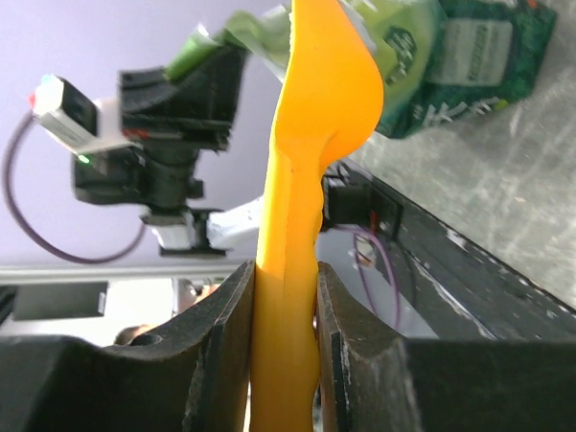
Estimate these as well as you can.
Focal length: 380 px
Prompt: How much extra depth does the point at [103, 123] have over the point at [550, 177]?
(1) 10.2cm
(2) 6.5cm
Response: 2

Prompt: How far back from the lens is the point at [356, 271]?
(1) 65.7cm
(2) 34.4cm
(3) 18.0cm
(4) 125.4cm
Response: 1

Prompt: What is the depth value of the point at [518, 287]?
(1) 55.9cm
(2) 30.2cm
Response: 2

Prompt: I want to know how far the point at [310, 278] is from the camera.
(1) 12.8cm
(2) 6.3cm
(3) 26.1cm
(4) 3.1cm
Response: 1

Prompt: Which is at less depth: the point at [514, 374] or the point at [35, 161]?
(1) the point at [35, 161]
(2) the point at [514, 374]
Response: 2

Prompt: Estimate the distance that separates the point at [310, 278] and the point at [103, 123].
(1) 29.1cm
(2) 15.0cm
Response: 1

Prompt: Say how far the point at [550, 177] is from the point at [35, 161].
(1) 50.3cm
(2) 141.7cm
(3) 84.4cm
Response: 3

